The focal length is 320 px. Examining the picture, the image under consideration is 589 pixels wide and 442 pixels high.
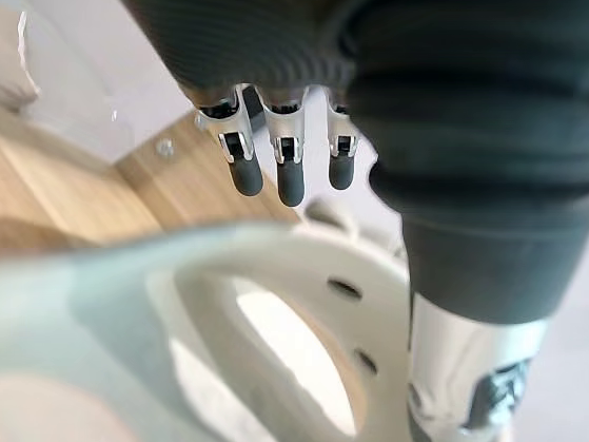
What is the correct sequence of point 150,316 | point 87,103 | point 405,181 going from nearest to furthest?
point 405,181 → point 150,316 → point 87,103

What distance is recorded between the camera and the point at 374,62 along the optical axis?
54 millimetres

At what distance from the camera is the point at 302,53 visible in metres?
0.067

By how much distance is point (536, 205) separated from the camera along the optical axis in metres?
0.043

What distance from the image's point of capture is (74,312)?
2.91 inches

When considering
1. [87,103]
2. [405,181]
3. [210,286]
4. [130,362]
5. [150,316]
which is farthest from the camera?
[87,103]

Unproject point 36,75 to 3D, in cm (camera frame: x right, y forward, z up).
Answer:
(-51.3, 67.9, 28.8)

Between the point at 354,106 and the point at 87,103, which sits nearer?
the point at 354,106

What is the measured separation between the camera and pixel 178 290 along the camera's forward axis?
11.4 cm

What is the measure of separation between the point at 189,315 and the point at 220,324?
11 millimetres

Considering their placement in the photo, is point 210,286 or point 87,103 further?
point 87,103

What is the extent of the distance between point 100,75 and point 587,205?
3.321ft

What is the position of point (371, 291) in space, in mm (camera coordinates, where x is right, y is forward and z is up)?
(23, 91, -21)

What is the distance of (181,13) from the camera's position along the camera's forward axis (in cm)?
6.5

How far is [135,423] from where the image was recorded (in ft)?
0.215

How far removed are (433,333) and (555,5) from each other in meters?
0.049

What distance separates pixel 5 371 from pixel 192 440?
4.1 cm

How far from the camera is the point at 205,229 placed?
0.345 feet

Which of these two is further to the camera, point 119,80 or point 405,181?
point 119,80

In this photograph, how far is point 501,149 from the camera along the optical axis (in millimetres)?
44

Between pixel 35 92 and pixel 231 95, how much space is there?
74.5cm

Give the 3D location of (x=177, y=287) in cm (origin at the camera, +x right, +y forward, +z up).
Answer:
(-4.1, 11.4, -2.4)

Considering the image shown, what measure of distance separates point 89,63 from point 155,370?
987 mm
